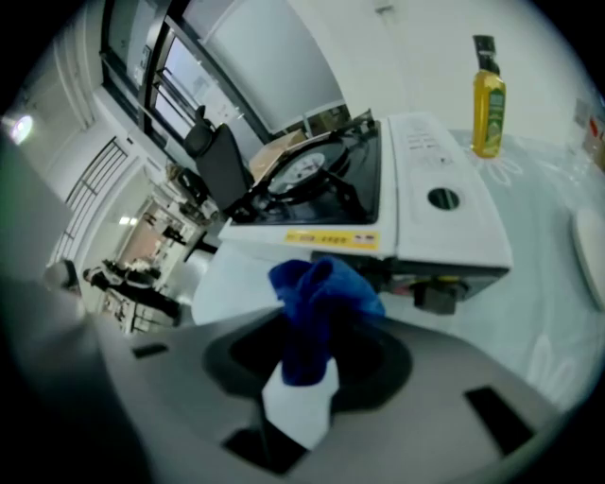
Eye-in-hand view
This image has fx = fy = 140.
Estimate the real-world distance between point [384, 218] and point [270, 132]. (Unit: meters) Tell me briefly. -> Roughly 1.685m in a straight line.
I need the actual distance from point [418, 246] to point [329, 276], not the on-screen one. (Unit: meters) Tell me briefly. -> I get 0.055m.
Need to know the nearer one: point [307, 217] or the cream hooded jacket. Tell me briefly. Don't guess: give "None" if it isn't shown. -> None
